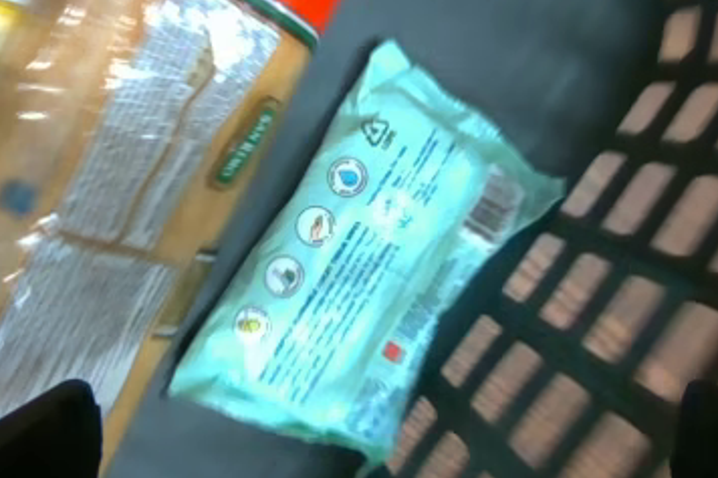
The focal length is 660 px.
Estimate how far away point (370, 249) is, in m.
0.22
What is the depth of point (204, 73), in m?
0.18
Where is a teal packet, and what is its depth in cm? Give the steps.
Location: (420, 192)
Edge pixels: (276, 430), (476, 111)
Size in pixels = √((476 − 276)² + (430 − 111)²) = 377 px
Real size ≈ 13.1 cm
Depth = focal length × real size ÷ size in pixels = 660 × 13.1 ÷ 377 = 22.9 cm
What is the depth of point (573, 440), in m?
0.17
